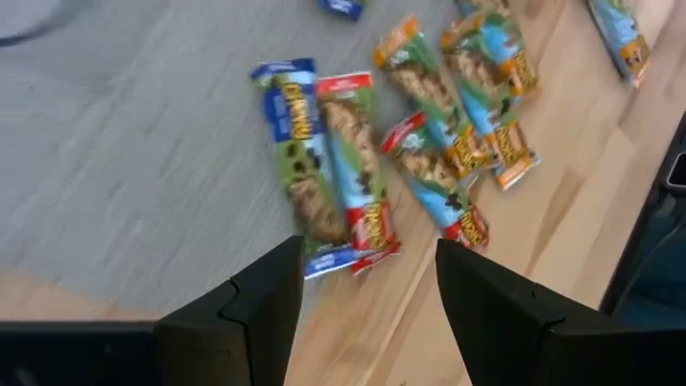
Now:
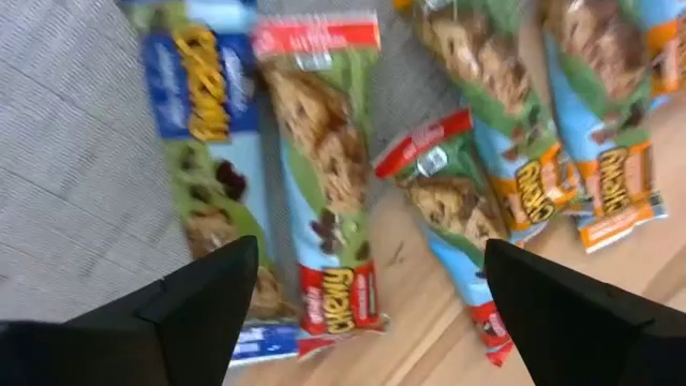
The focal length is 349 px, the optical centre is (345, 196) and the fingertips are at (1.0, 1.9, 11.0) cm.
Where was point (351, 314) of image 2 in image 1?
[383, 233]
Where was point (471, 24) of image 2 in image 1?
[416, 69]
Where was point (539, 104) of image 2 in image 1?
[457, 105]
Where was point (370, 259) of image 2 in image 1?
[387, 199]
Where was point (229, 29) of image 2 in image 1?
[305, 82]
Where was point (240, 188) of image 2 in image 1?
[319, 162]
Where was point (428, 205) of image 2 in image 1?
[411, 165]
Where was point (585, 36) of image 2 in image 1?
[471, 70]
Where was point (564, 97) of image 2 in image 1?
[469, 100]
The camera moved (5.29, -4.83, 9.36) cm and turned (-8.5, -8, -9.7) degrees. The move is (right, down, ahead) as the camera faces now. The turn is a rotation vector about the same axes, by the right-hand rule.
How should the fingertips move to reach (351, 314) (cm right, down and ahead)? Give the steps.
Match in image 1: (383, 233)
Lens distortion: small
Corrected for the turn = (383, 233) rotated by (8.5, 8, 9.7) degrees = (430, 192)
Disparity in y = 192 - 314 = -122 px
Pixels from centre = 192 - 196 = -4 px
Depth = (focal length * move down - pixels from centre * move ahead) / disparity = (349 * (-4.83) - (-4) * 9.36) / (-122) = (-1685.67 - (-37.44)) / (-122) = -1648.23 / (-122) = 13.5 cm
Right of the camera = (x - centre x) * depth / focal length = (351 - 345) * 13.5 / 349 = 0.2 cm
Down from the camera = (y - centre y) * depth / focal length = (314 - 196) * 13.5 / 349 = 4.6 cm
From the fingertips = (right, down, depth) - fingertips = (0.2, 4.6, 13.5) - (1.0, 1.9, 11.0) = (-0.8, 2.7, 2.5) cm
Between the fingers? no
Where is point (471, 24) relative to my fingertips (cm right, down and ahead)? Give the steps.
Match in image 1: (416, 69)
Lens distortion: small
Corrected for the turn = (416, 69) rotated by (8.5, 8, 9.7) degrees = (503, 19)
Disparity in x = 503 - 471 = 32 px
Pixels from centre = 503 - 345 = 158 px
Depth = (focal length * move right - pixels from centre * move ahead) / disparity = (349 * 5.29 - 158 * 9.36) / 32 = (1846.21 - 1478.88) / 32 = 367.33 / 32 = 11.5 cm
Right of the camera = (x - centre x) * depth / focal length = (471 - 345) * 11.5 / 349 = 4.2 cm
Down from the camera = (y - centre y) * depth / focal length = (24 - 196) * 11.5 / 349 = -5.7 cm
From the fingertips = (right, down, depth) - fingertips = (4.2, -5.7, 11.5) - (1.0, 1.9, 11.0) = (3.2, -7.6, 0.5) cm
Between the fingers? no
